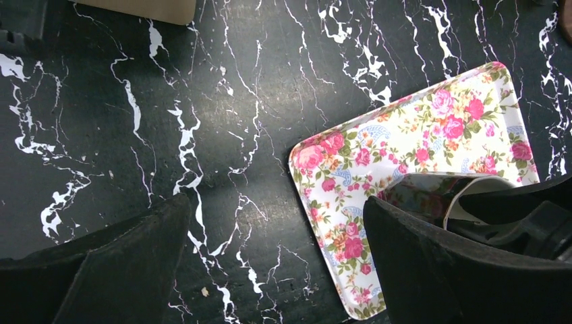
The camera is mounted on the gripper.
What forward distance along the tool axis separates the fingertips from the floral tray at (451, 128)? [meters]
0.176 m.
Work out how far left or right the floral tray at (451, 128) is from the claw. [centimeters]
Right by 20.9 cm.
